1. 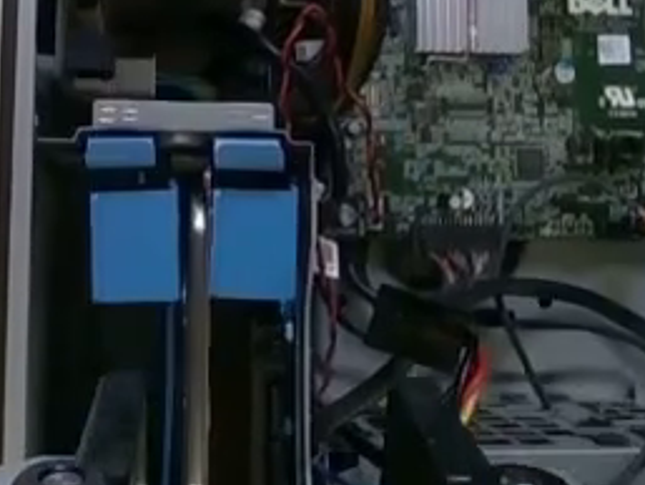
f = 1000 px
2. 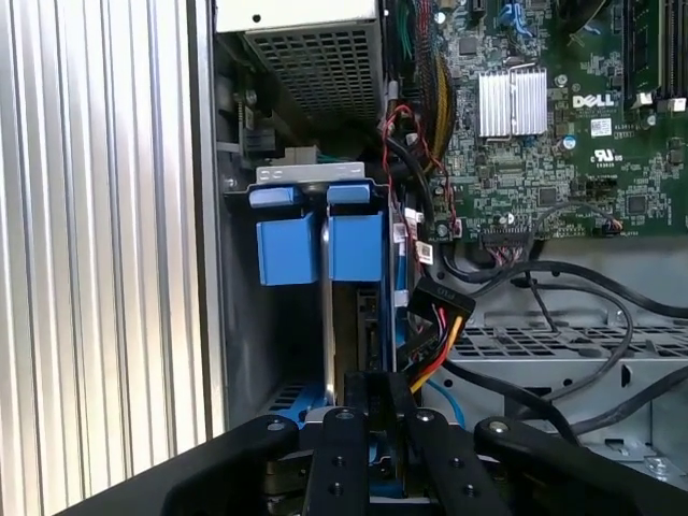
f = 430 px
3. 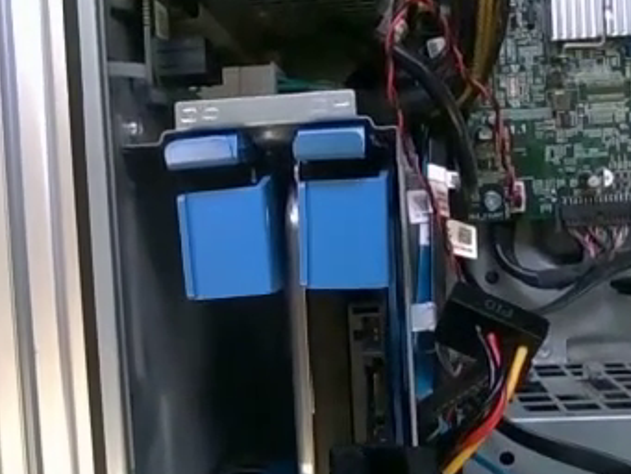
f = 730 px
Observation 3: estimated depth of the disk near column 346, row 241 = 175 millimeters
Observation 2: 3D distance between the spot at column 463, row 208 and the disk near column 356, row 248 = 152 millimeters
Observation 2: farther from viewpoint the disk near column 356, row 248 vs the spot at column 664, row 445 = the spot at column 664, row 445
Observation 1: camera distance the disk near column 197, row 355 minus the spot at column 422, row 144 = -143 millimeters
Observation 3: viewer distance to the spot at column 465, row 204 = 271 millimeters
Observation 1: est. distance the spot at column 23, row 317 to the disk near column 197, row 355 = 45 millimeters
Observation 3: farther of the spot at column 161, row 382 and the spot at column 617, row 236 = the spot at column 617, row 236
